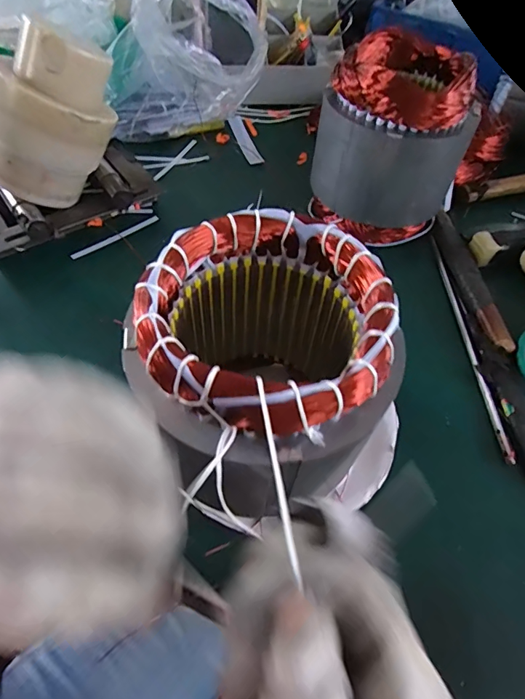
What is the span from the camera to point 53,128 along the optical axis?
0.406m

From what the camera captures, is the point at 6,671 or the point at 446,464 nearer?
the point at 446,464

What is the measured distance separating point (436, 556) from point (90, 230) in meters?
0.472

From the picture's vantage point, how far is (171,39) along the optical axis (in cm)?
53.3

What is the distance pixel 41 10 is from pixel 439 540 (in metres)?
0.704

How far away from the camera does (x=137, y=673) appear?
42.0 cm

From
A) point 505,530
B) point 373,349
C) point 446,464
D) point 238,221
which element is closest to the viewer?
point 373,349

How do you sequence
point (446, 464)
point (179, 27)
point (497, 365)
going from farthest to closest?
point (179, 27), point (497, 365), point (446, 464)

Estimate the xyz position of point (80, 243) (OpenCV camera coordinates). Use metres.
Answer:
(-0.202, -0.117, 0.487)

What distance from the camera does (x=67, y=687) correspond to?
387 millimetres

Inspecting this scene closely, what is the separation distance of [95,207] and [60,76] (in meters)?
0.127

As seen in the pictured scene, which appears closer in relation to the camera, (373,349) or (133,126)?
(373,349)

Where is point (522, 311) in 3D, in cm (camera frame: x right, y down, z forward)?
(29.5, -4.3, 49.8)

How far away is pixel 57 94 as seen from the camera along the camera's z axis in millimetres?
410

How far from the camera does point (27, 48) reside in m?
0.391

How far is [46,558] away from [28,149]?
0.419 m

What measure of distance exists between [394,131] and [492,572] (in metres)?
0.382

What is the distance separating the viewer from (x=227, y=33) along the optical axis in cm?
58.5

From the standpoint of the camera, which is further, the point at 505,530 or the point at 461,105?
the point at 461,105

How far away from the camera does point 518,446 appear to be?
363 mm

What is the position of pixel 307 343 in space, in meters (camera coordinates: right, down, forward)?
(0.030, -0.004, 0.290)

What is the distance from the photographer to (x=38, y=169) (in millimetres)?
426

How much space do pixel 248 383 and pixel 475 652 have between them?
0.248m
